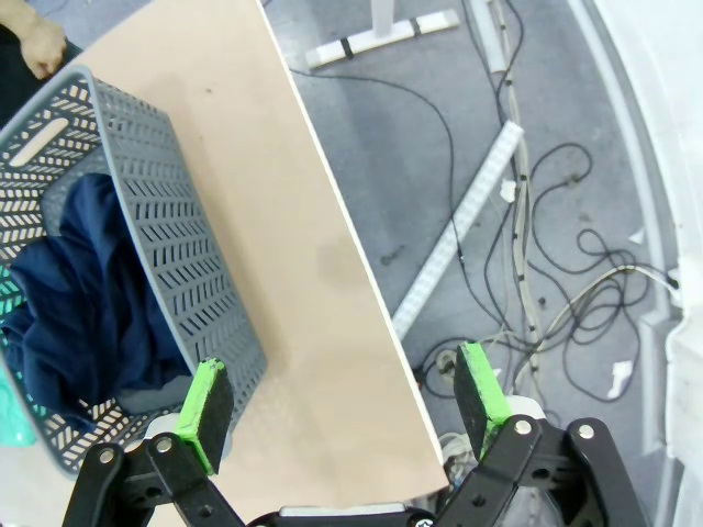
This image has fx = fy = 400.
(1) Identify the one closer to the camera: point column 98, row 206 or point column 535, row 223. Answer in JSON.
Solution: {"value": "point column 98, row 206"}
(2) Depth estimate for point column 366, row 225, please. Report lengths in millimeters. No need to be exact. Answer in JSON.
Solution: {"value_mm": 1228}
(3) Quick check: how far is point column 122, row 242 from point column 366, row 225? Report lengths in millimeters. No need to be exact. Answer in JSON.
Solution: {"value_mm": 995}
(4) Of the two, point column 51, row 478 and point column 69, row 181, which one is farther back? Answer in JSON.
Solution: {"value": "point column 51, row 478"}
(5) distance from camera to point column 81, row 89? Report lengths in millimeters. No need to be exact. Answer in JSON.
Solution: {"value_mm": 235}
